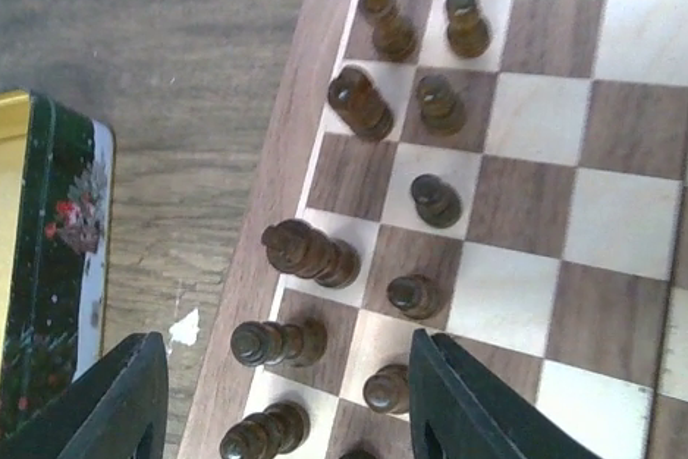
- Wrist camera up/down from the tool axis toward the dark pawn near x=269, y=433: down
- required lateral move for the board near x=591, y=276: right
- fingertip-to-dark pawn near x=269, y=433 lateral offset: 0.5cm left
- forward gap from fingertips along the gripper's axis to the dark pawn near x=269, y=433: 5.0cm
